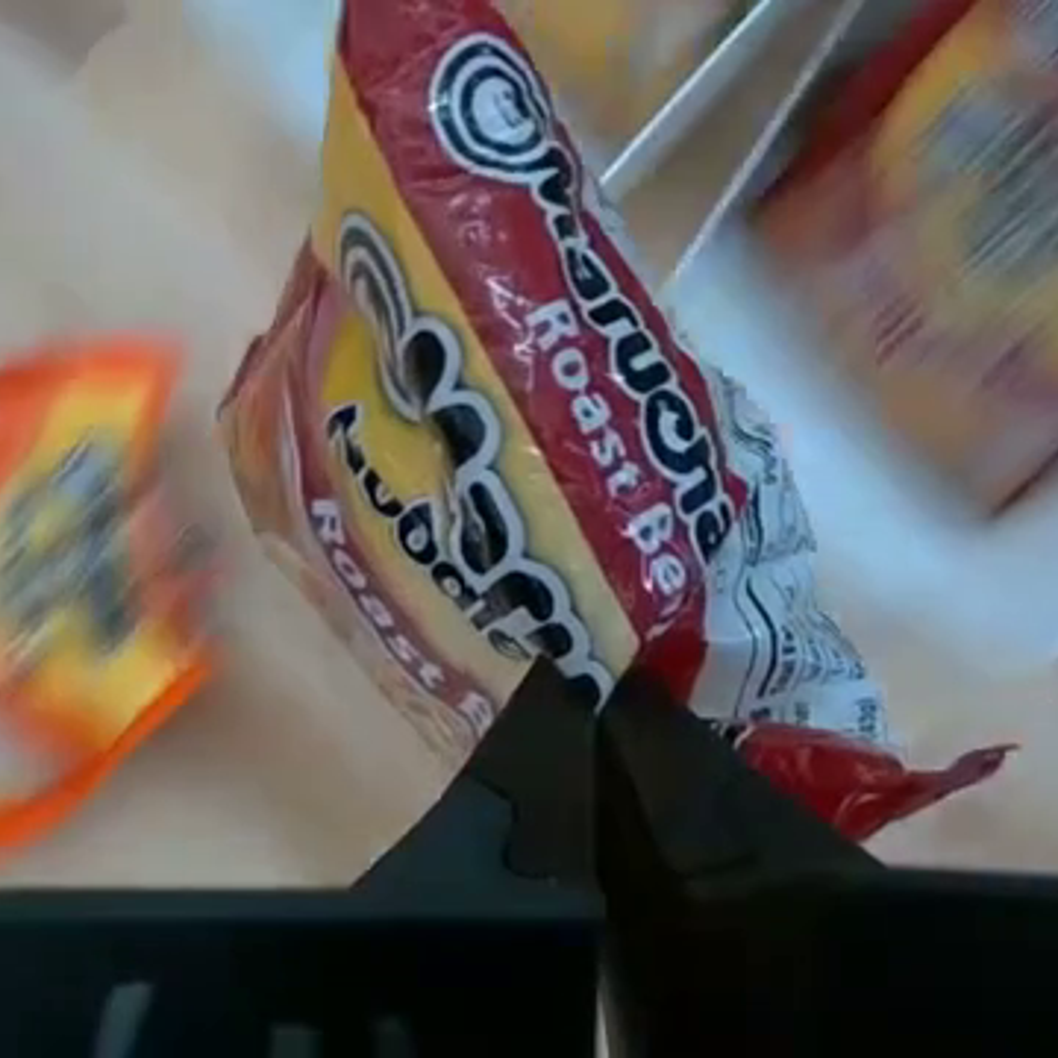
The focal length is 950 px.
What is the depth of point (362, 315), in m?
0.108
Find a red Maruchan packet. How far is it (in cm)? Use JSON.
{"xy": [518, 498], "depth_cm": 9.8}
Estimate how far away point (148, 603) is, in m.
0.271
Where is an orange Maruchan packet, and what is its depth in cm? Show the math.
Location: (30, 545)
Opposite edges: (3, 368), (75, 805)
Size in the image = √((75 - 3)² + (805 - 368)²) = 443 px
Physical size ≈ 13.0 cm
Depth = focal length · physical size / size in the image = 950 · 13.0 / 443 = 27.9 cm
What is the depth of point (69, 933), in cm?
3.5
